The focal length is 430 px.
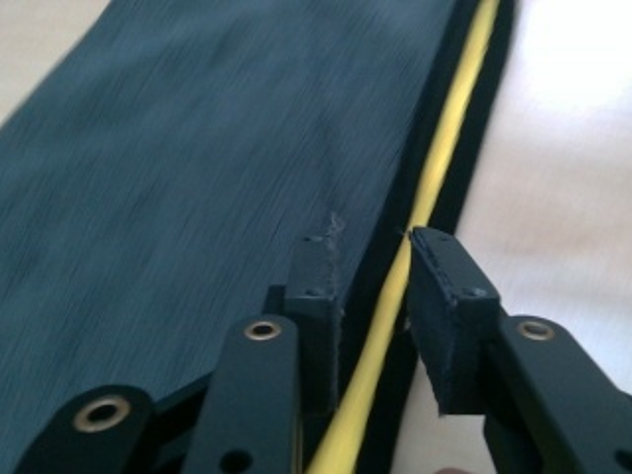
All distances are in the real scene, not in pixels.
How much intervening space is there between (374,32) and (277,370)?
6.56 inches

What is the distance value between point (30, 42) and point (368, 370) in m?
0.261

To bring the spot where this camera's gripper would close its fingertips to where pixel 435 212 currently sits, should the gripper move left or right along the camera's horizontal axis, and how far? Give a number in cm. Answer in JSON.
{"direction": "right", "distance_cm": 2.6}

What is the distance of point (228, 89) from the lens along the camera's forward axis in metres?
0.188

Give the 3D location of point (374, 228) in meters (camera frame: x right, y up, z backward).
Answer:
(0.019, 0.003, -0.141)

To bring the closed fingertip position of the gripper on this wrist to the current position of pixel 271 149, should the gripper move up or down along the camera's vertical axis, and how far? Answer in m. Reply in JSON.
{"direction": "up", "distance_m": 0.043}

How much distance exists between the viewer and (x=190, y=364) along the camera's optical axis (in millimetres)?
123

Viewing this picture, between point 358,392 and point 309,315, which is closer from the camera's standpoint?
point 309,315

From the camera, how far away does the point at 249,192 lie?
0.162 m

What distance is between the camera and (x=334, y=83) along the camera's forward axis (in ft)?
0.585

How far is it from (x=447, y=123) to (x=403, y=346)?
0.086m

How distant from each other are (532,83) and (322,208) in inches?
3.79

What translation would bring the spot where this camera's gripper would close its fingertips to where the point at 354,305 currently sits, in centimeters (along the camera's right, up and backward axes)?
(-0.3, -1.2, -1.6)

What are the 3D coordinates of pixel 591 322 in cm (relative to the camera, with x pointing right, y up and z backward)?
(8.0, -2.5, -12.0)

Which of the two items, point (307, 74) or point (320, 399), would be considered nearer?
point (320, 399)

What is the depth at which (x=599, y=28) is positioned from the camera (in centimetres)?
16.6

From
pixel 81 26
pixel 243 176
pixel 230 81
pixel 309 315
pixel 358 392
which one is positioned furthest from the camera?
pixel 81 26

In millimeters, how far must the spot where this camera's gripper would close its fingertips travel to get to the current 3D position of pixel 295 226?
41

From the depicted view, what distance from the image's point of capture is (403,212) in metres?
0.148

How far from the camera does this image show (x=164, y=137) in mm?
183

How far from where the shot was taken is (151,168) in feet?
0.581

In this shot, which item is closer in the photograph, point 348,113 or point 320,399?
point 320,399

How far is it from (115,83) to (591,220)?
0.669 feet

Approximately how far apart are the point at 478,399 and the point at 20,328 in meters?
0.154

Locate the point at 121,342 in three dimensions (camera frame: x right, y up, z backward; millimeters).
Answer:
(-61, -33, -136)

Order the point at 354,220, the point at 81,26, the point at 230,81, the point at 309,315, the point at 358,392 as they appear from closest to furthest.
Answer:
the point at 309,315, the point at 358,392, the point at 354,220, the point at 230,81, the point at 81,26

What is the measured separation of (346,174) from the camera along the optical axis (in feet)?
0.511
